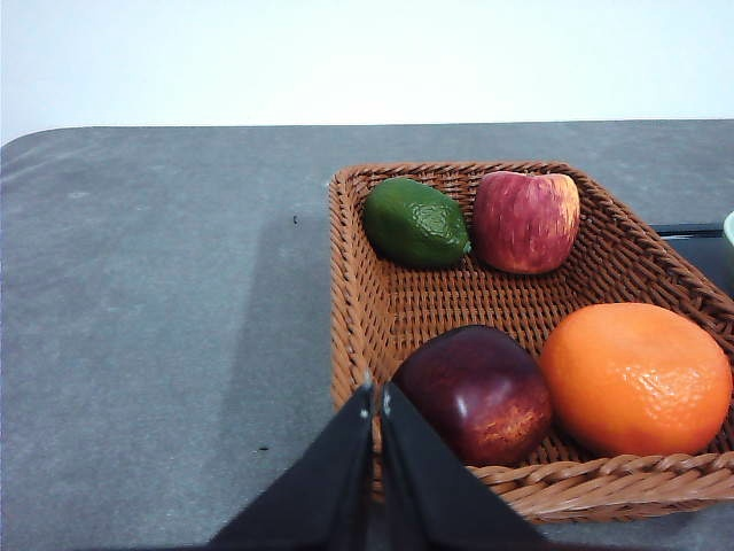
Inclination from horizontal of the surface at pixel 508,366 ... 19°
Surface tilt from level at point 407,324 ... 0°
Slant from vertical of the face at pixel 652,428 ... 25°
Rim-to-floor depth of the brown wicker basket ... 5.5 centimeters
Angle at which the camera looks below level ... 33°
